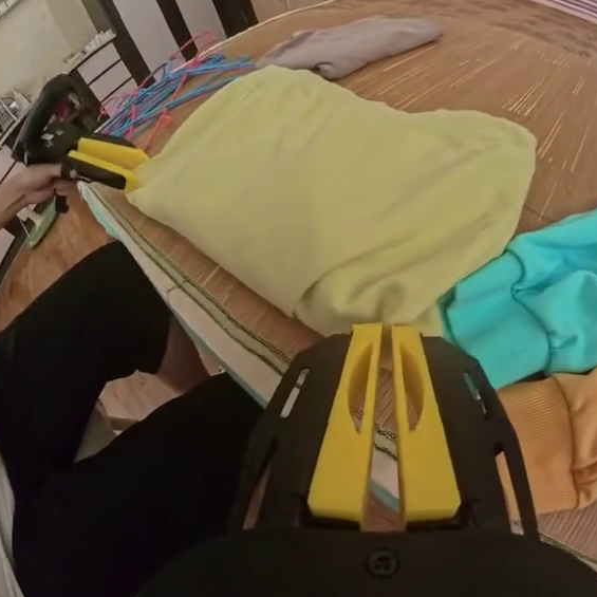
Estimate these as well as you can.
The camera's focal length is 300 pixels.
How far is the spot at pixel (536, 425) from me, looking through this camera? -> 151mm.
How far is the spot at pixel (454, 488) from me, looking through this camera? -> 51mm.
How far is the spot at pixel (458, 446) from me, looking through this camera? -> 60mm.
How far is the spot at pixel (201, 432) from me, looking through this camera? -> 266mm.
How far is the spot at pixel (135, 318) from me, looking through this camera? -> 530mm.
